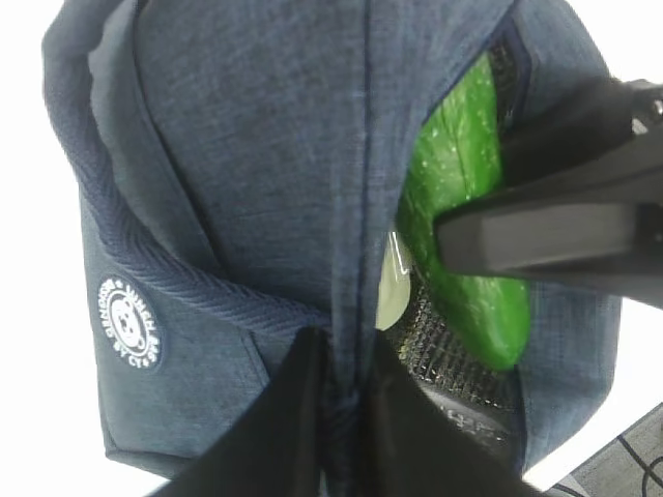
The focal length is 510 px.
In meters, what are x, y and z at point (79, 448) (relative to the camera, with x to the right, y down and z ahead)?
(-0.116, 0.100, 0.237)

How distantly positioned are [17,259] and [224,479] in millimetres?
209

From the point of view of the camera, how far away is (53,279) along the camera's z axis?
9.15 inches

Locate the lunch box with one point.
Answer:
(391, 295)

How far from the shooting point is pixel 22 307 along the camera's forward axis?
229 mm

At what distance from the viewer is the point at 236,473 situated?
0.216 feet

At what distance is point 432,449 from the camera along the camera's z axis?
0.07 meters

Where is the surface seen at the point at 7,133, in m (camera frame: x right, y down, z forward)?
(-0.144, -0.044, 0.229)

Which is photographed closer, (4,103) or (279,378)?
(279,378)

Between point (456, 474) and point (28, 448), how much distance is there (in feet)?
0.77

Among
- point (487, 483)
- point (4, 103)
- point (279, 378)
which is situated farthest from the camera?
point (4, 103)

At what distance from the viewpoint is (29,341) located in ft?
0.76

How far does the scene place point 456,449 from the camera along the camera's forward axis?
0.236 ft

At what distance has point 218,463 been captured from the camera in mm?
69

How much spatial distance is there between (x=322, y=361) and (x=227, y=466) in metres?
0.04

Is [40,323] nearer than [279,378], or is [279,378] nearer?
[279,378]

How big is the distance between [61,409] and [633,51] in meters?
0.37

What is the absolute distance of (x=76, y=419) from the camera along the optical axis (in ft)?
0.78
